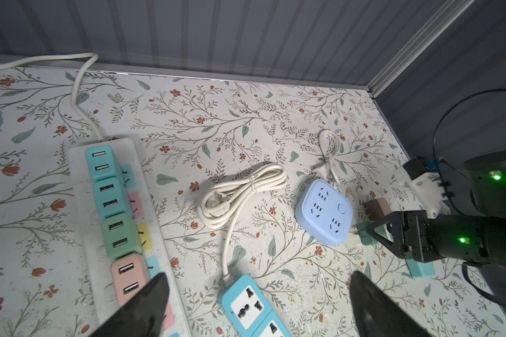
Q: Compute the distance along the gripper's forward axis from the finger tips to the white strip located at x=156, y=235. Answer in a sentence.
A: Along the tool axis, the white strip located at x=156, y=235 sits beyond the tool tip by 0.132 meters.
